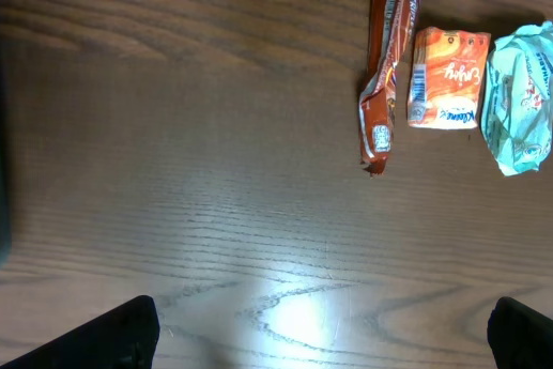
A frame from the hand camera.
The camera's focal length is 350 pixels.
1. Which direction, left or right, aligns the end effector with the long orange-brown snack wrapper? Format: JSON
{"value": "right"}
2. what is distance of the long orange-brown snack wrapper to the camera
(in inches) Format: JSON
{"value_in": 9.5}
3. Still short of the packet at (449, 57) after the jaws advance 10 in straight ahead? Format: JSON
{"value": false}
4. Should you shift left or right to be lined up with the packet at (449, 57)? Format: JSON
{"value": "right"}
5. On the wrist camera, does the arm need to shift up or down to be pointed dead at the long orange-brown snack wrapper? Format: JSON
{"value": "up"}
